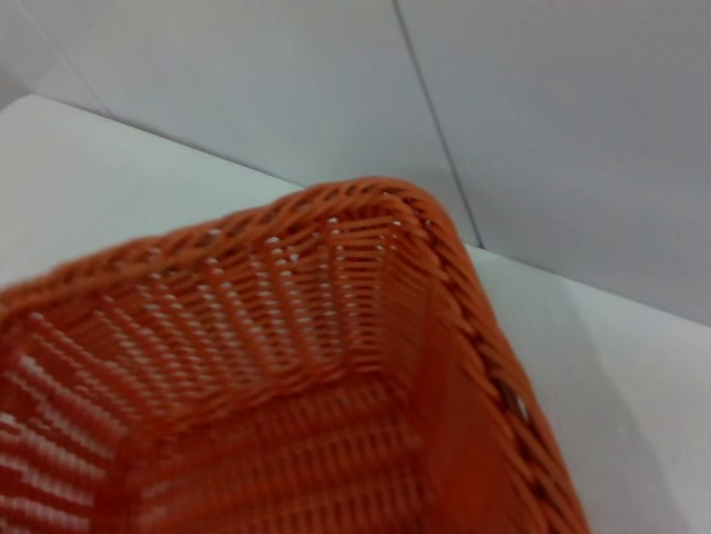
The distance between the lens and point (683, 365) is 31cm.
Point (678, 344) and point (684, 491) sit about 7cm from each other.
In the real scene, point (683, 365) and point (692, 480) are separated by 5cm, point to point.
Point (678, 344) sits 31cm from the camera.
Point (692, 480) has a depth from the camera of 28cm.
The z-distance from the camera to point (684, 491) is 27cm.
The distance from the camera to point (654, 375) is 31cm.
